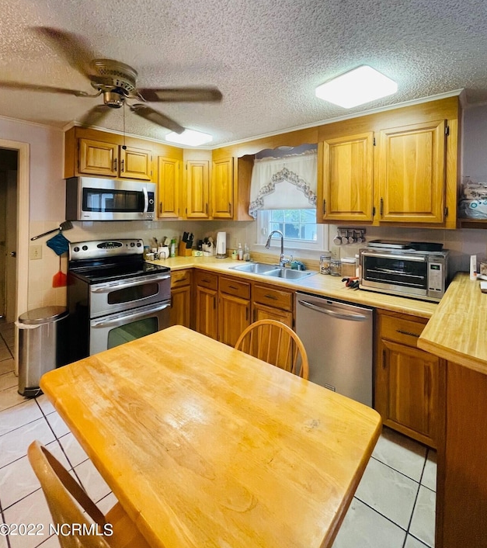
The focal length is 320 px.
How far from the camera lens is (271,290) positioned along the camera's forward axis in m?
2.71

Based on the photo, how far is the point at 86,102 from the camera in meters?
2.28

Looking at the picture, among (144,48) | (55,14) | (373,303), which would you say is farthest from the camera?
(373,303)

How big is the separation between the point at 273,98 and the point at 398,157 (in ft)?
3.15

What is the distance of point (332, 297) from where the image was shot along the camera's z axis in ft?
7.50

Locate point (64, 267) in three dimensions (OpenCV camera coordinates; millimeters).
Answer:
(-1754, -65, 3107)

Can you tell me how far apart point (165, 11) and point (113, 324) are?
7.49 feet

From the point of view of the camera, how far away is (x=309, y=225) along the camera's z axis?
3.22 meters

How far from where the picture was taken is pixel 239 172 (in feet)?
11.2

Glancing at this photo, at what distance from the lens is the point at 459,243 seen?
229cm

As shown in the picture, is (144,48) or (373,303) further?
(373,303)

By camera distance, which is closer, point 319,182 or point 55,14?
point 55,14

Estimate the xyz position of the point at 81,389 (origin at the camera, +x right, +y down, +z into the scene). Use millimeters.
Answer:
(-591, 420, 1151)

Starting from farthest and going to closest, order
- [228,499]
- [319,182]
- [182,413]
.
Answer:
1. [319,182]
2. [182,413]
3. [228,499]

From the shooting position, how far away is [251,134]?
121 inches

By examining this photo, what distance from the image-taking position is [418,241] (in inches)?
95.6

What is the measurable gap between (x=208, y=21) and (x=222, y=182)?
85.5 inches

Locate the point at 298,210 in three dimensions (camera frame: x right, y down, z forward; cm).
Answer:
(58, -66, 331)

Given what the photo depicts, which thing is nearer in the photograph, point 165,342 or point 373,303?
point 165,342

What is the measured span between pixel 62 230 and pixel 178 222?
135cm

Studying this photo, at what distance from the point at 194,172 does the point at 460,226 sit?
266 centimetres

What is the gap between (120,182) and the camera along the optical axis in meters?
3.02

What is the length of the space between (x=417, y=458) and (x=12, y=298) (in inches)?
187
